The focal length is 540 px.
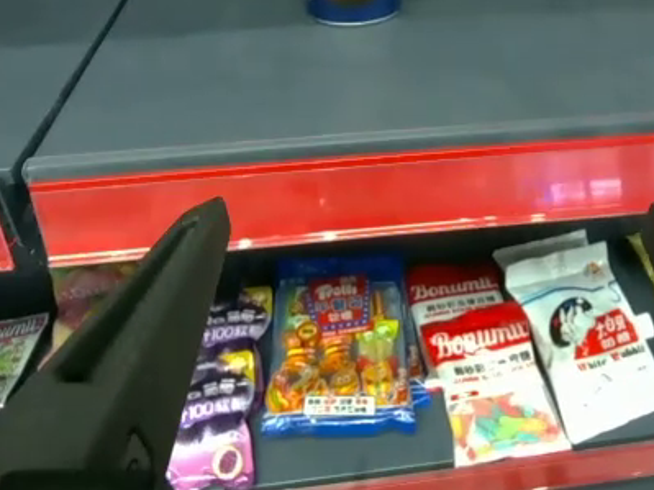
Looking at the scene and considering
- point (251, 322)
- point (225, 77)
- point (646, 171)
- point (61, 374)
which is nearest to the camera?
point (61, 374)

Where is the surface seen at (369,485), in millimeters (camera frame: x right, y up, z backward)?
(44, -244, -541)

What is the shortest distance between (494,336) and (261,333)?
27.1 centimetres

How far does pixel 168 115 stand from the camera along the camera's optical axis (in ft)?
0.933

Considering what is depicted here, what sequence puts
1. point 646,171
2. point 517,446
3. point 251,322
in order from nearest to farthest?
point 646,171 → point 517,446 → point 251,322

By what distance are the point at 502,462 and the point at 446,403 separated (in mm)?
82

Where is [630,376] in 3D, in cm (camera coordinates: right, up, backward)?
(33.5, -14.6, -55.6)

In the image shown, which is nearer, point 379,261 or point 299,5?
point 299,5

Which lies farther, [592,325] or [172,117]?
[592,325]

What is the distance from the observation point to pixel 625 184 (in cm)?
24.7

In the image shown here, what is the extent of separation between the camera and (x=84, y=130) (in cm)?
28.0

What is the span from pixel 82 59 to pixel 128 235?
14.5 cm

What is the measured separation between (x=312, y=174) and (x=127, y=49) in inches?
6.89

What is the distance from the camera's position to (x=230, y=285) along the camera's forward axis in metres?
0.706

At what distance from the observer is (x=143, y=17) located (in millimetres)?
386

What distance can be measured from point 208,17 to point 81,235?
0.189 metres

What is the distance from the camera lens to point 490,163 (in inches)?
9.65

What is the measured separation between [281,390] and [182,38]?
37.1cm

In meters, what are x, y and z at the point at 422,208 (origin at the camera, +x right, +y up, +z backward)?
(0.046, 0.017, -0.254)

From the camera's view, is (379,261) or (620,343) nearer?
(620,343)

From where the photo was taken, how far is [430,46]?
319 millimetres

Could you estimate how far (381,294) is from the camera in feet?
2.178

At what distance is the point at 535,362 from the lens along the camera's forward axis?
563 mm
